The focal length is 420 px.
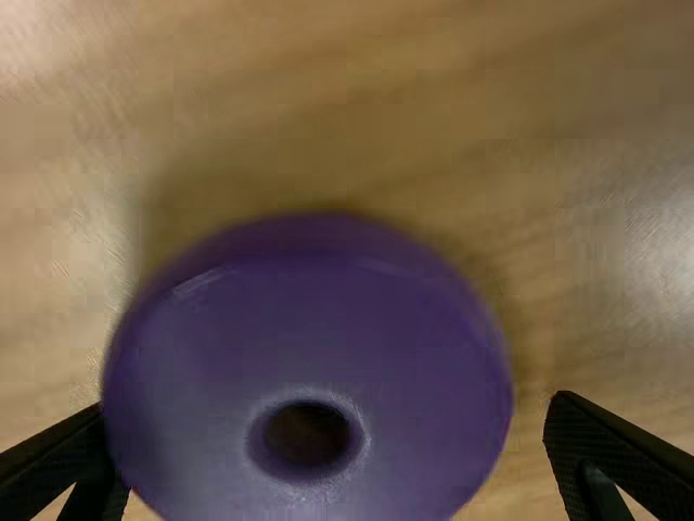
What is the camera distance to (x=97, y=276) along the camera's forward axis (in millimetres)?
85

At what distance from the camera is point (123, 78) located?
0.232ft

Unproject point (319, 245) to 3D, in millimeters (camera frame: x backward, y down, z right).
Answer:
(-67, -3, -3)

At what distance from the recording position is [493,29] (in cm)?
6.9

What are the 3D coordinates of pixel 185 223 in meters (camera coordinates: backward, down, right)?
(-0.081, -0.008, -0.030)

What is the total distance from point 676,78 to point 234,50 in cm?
7.7

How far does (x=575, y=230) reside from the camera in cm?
8.4

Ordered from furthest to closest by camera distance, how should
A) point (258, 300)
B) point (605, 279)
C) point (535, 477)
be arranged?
point (535, 477)
point (605, 279)
point (258, 300)

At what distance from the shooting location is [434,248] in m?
0.084

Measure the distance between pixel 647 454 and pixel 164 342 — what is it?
78 mm

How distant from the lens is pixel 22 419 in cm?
9.9

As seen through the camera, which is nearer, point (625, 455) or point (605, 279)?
point (625, 455)

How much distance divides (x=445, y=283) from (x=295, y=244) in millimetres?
27

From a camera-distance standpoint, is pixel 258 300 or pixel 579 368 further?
pixel 579 368

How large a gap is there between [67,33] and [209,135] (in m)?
0.027

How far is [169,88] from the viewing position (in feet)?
0.235

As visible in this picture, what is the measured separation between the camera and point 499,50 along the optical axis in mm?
71
